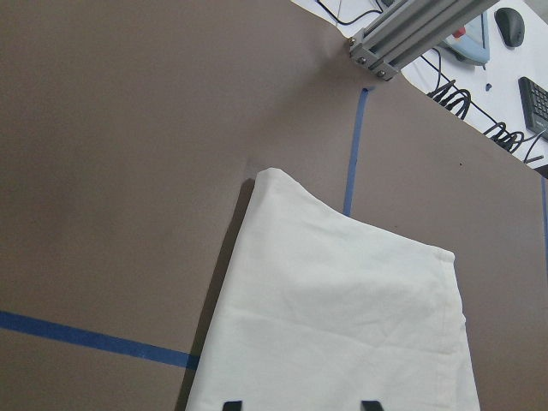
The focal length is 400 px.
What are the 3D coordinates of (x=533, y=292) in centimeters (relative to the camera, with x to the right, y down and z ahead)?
(37.0, 12.1, 56.8)

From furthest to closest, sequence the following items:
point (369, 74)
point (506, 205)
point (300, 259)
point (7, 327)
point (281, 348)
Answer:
point (506, 205) → point (369, 74) → point (300, 259) → point (281, 348) → point (7, 327)

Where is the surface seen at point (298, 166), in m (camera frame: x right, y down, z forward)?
(0.024, -0.042, 0.405)

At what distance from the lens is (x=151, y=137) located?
1.087 ft

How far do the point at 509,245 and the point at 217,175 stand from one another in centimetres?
44.8

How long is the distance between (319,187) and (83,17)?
0.854ft

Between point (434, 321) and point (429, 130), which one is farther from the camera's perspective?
point (429, 130)

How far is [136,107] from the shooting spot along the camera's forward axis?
332mm

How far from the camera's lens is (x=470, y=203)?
54.4 centimetres

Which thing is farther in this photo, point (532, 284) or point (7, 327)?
point (532, 284)

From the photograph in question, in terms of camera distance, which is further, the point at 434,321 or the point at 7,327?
the point at 434,321

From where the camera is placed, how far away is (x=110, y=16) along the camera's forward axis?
0.341 meters

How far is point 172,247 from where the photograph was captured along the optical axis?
0.316 m

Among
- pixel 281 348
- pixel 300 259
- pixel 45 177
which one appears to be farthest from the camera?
pixel 300 259

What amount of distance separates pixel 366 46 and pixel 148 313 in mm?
379

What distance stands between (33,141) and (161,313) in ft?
0.509

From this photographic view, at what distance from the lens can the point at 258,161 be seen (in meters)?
0.381

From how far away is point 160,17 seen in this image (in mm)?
366

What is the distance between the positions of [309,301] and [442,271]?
200 mm

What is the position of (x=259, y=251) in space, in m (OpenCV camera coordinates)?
(-0.014, 0.039, 0.355)

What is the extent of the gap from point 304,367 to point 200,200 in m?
0.171

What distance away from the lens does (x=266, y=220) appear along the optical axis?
367 mm

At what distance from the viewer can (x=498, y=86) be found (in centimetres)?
88.9
